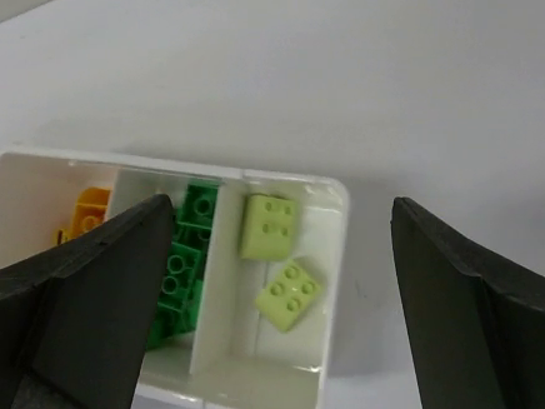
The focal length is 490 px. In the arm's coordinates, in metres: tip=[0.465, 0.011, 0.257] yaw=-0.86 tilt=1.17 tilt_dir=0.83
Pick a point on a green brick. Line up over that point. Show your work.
Green brick: at (291, 293)
Going straight down, the gripper lands at: (377, 256)
Error right in the image ≈ -0.060 m
Error up in the image ≈ -0.026 m
Image right, in the arm's axes = (cos(yaw), sin(yaw)) = (cos(-0.86), sin(-0.86)) = (0.652, -0.758)
Image up, in the arm's axes = (-sin(yaw), cos(yaw)) = (0.758, 0.652)
Move = error right × image right + error up × image up = -0.060 × (0.652, -0.758) + (-0.026) × (0.758, 0.652) = (-0.059, 0.029) m
Target = tip + move = (0.465, 0.011) + (-0.059, 0.029) = (0.406, 0.040) m
Length of the move = √((-0.059)² + 0.029²) = 0.066 m
Lined up before moving (within 0.02 m)? 0.066 ≥ 0.02, so no
